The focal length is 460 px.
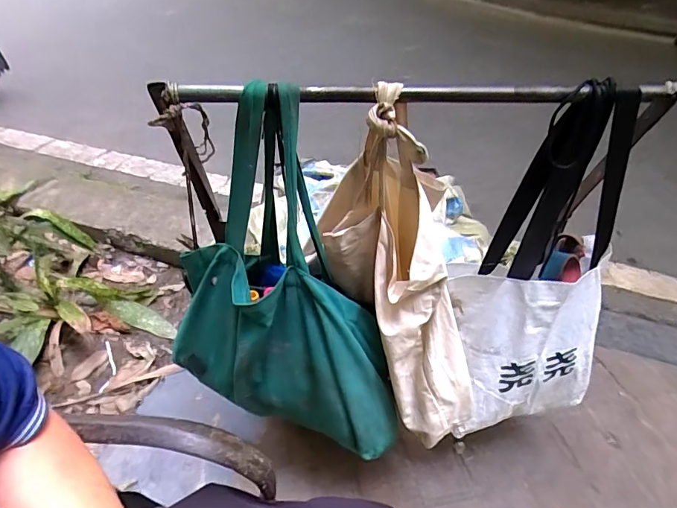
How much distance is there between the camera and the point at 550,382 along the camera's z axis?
0.79 m

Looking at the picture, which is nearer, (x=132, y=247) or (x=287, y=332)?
(x=287, y=332)

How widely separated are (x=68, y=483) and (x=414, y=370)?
1.582ft

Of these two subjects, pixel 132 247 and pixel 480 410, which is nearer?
pixel 480 410

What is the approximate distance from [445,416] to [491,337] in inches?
5.68

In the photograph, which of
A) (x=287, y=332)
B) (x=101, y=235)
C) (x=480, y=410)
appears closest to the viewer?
(x=287, y=332)

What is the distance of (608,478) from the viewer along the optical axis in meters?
0.95

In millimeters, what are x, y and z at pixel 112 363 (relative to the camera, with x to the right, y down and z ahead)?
(-572, 278, 1164)

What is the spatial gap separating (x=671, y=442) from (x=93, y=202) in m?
1.75

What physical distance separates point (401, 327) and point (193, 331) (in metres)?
0.36

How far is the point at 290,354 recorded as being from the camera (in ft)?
2.26

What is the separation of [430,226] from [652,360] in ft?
3.27

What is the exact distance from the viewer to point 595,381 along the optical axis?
3.753ft

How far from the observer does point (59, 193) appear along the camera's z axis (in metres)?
1.53

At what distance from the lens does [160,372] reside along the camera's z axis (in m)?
1.13

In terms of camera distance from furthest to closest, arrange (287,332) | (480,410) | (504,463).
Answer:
(504,463), (480,410), (287,332)

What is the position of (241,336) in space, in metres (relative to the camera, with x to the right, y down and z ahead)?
(-0.141, 0.120, 0.671)

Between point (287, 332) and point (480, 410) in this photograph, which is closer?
point (287, 332)

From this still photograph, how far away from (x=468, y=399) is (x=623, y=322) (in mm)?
882

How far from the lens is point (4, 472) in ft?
0.97

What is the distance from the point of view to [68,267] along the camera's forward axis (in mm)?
1386

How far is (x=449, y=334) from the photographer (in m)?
0.67

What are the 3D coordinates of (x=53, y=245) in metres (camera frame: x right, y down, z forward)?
(-0.878, -0.026, 1.415)
